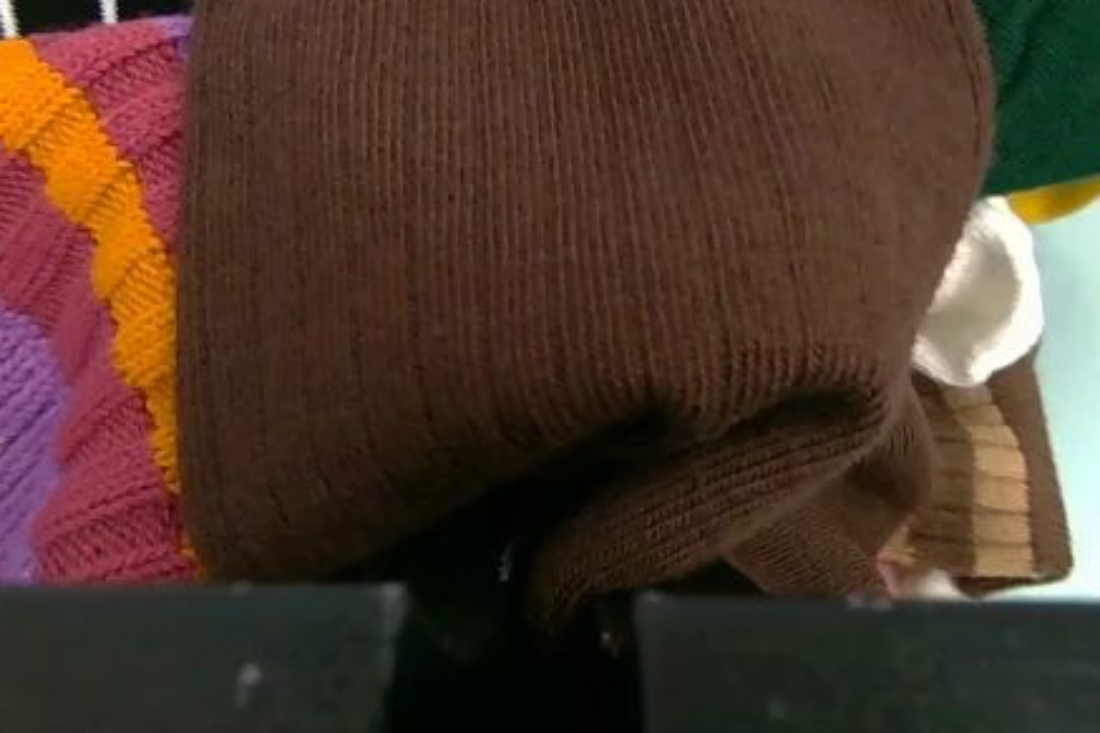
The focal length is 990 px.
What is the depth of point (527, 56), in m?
0.083
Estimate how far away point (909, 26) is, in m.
0.086
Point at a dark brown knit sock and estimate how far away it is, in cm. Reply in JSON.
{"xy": [587, 142], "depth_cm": 7.9}
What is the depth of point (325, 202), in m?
0.082
